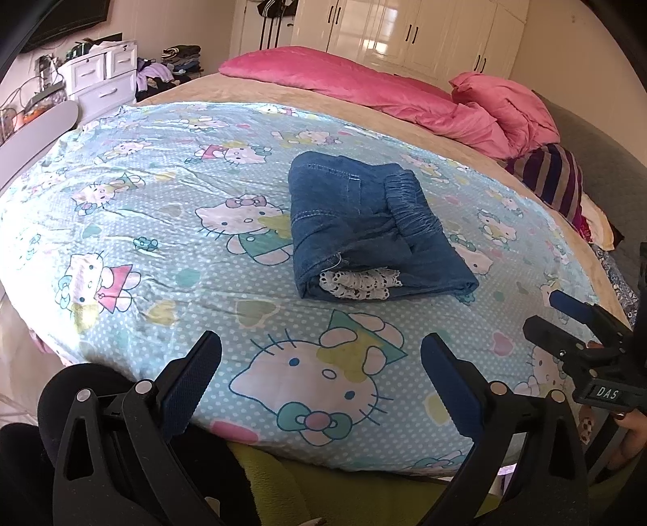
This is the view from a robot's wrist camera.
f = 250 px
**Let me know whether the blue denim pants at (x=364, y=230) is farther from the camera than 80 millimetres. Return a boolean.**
true

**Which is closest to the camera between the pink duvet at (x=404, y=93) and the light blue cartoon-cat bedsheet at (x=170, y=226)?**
the light blue cartoon-cat bedsheet

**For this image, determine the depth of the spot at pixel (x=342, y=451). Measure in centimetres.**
13.9 centimetres

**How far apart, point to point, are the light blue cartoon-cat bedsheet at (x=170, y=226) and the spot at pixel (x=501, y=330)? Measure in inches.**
14.3 inches

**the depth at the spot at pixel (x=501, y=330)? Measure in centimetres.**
20.2 centimetres

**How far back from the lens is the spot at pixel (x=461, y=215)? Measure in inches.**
13.9 inches

